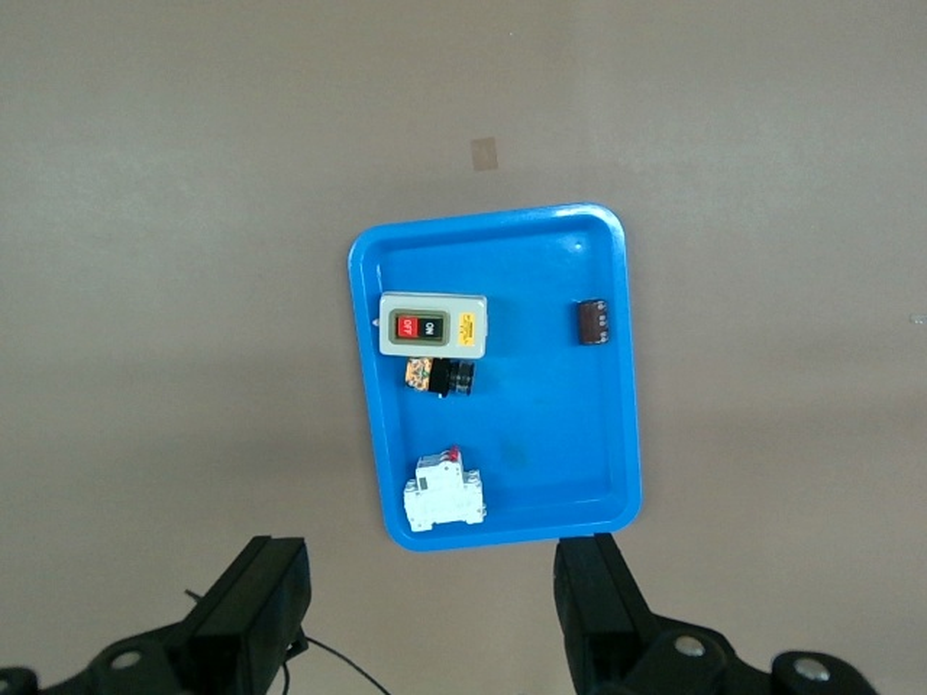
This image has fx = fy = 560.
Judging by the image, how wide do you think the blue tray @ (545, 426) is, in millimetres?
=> roughly 261 millimetres
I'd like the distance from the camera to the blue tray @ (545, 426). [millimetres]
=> About 585 millimetres from the camera.
